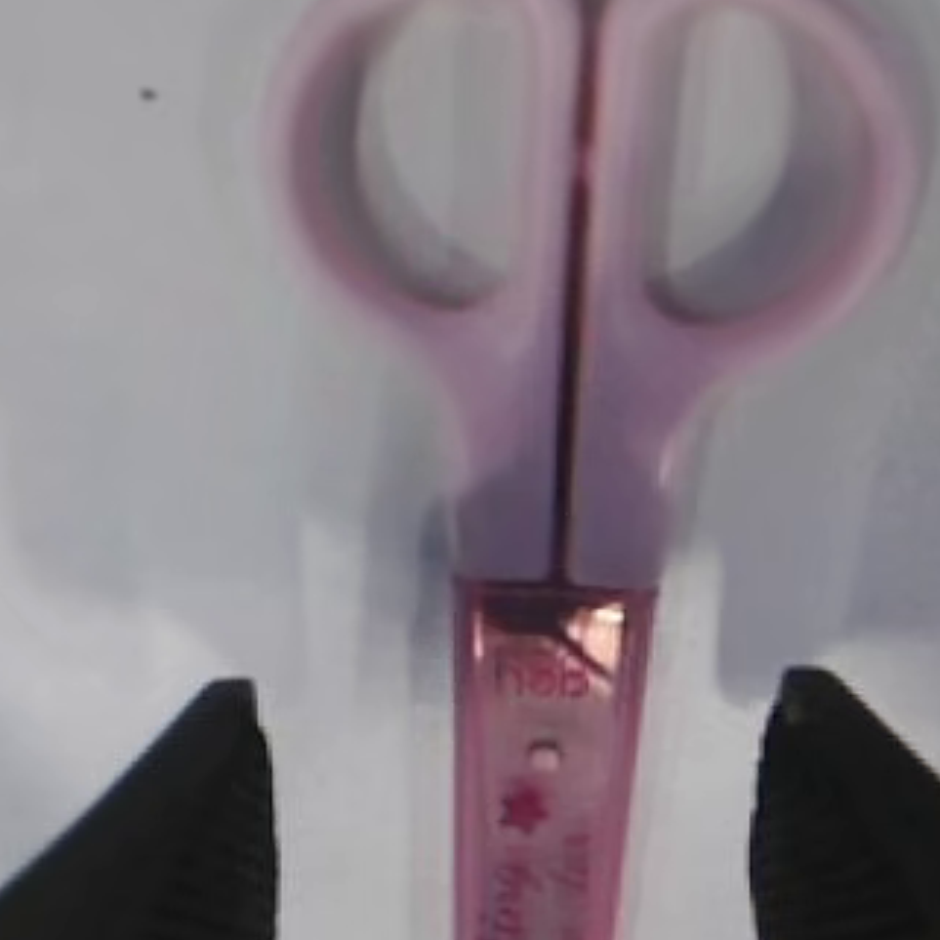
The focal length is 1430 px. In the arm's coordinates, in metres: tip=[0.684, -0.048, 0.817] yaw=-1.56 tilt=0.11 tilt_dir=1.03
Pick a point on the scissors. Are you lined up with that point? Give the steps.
Scissors: at (569, 645)
Going straight down, the gripper lands at: (513, 648)
Offset right in the picture ≈ 0.005 m
Offset up in the picture ≈ 0.000 m
Picture right, in the arm's axes = (cos(yaw), sin(yaw)) = (cos(-1.56), sin(-1.56)) = (0.011, -1.000)
Picture up, in the arm's axes = (-sin(yaw), cos(yaw)) = (1.000, 0.011)
Move = offset right × picture right + offset up × picture up = 0.005 × (0.011, -1.000) + 0.000 × (1.000, 0.011) = (0.000, -0.005) m
Goal = tip + move = (0.684, -0.048) + (0.000, -0.005) = (0.684, -0.053) m
Distance to move = √(0.000² + (-0.005)²) = 0.005 m
Lined up (within 0.02 m)? 0.005 < 0.02, so yes
